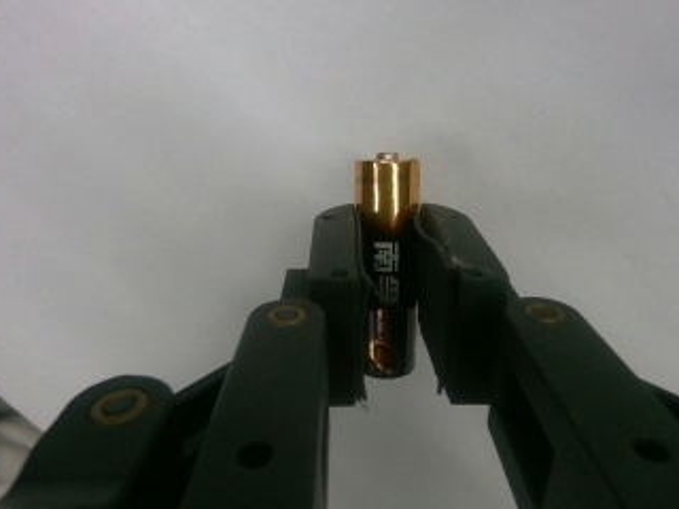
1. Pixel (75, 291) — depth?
13.9 centimeters
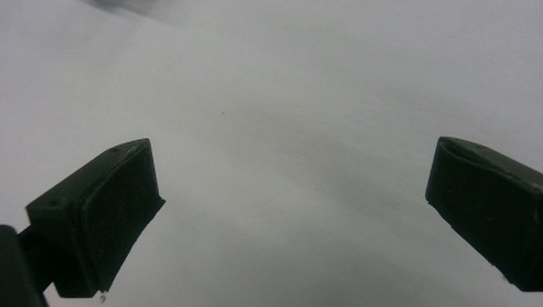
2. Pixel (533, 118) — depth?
12.9 centimeters
